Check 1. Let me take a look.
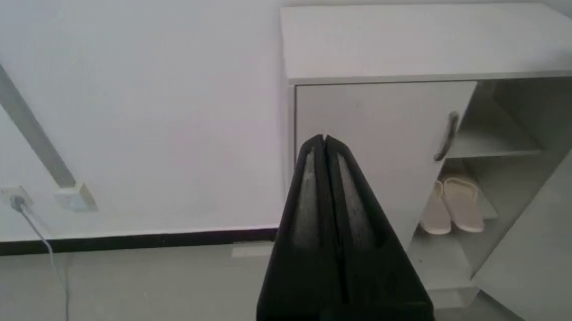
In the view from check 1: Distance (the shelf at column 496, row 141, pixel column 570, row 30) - 212mm
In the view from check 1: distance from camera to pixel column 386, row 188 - 543mm
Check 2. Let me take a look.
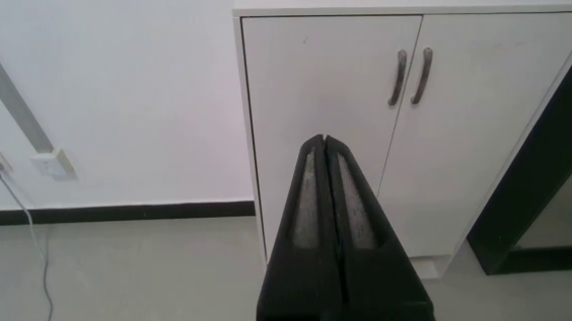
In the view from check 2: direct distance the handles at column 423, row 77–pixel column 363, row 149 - 156mm
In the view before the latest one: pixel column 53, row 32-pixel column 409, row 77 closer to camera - Pixel column 409, row 77
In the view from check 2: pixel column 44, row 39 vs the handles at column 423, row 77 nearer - The handles at column 423, row 77
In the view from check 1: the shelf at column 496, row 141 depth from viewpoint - 633mm
